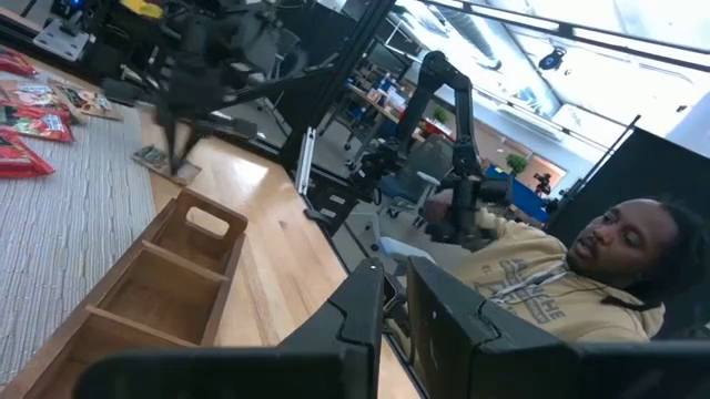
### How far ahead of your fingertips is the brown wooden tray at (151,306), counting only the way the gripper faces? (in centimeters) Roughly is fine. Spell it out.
fourteen centimetres

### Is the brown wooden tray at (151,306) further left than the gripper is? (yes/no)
yes

